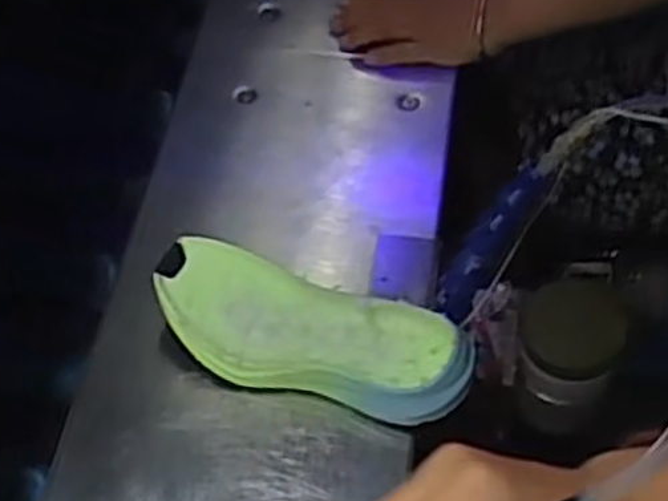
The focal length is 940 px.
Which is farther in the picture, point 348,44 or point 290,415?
point 348,44

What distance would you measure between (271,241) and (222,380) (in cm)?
13.0

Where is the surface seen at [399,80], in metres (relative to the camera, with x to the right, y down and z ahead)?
(0.056, -0.147, 0.834)

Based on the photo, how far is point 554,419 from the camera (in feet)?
2.46

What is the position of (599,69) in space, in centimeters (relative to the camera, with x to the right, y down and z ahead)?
(26.3, -17.8, 95.7)

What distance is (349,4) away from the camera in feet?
2.84

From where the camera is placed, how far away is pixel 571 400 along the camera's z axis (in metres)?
0.73

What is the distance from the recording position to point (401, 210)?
0.74 m

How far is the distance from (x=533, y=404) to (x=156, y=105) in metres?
0.47

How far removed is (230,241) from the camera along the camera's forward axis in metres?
0.70

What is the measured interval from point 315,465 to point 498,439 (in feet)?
0.68

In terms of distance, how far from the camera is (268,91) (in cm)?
82.8

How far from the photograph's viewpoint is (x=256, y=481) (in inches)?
23.86

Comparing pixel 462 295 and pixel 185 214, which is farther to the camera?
pixel 185 214

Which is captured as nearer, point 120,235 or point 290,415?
point 290,415

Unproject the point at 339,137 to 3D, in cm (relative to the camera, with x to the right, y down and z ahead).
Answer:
(0.4, -9.3, 79.0)

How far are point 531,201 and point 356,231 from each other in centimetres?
18.2

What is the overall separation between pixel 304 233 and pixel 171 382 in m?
0.16

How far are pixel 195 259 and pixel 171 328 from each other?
54 mm

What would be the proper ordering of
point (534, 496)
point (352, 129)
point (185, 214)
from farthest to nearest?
point (352, 129), point (185, 214), point (534, 496)

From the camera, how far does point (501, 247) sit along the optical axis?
23.92 inches

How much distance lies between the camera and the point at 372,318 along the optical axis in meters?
0.64

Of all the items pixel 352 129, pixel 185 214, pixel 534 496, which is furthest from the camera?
pixel 352 129
